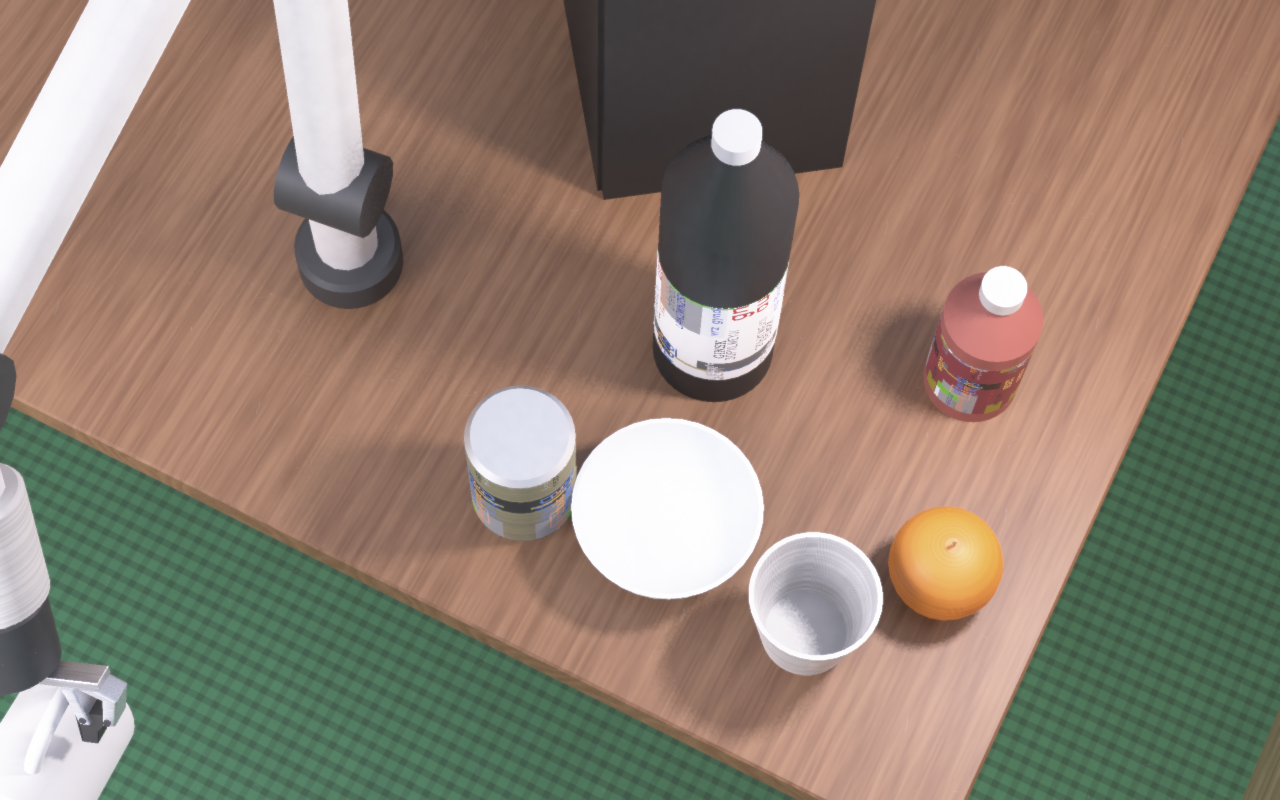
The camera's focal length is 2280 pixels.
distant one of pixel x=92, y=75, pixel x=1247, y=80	pixel x=1247, y=80
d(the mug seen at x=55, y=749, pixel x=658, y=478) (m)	0.5
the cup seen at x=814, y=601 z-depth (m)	1.6
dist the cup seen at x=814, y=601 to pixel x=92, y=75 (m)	0.6
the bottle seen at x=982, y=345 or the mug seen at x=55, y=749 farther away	bottle
